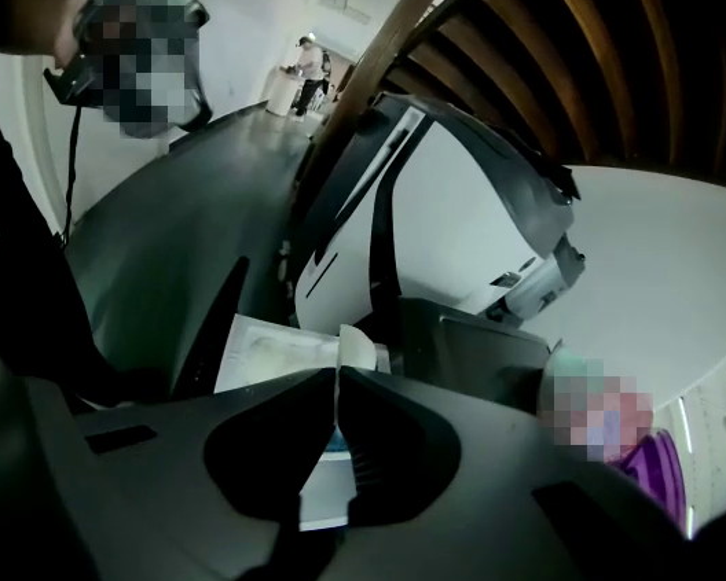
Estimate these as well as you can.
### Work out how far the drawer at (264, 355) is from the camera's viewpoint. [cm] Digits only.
15.6

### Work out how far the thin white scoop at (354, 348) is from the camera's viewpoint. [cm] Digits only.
13.4

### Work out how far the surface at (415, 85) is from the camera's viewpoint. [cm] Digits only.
98.1

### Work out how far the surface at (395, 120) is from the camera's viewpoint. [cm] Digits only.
43.2

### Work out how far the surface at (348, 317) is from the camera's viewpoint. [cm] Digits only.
57.9

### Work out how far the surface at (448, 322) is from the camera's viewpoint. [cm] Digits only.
23.4

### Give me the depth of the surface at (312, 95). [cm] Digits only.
266.3

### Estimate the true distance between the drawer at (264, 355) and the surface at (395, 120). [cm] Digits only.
58.8

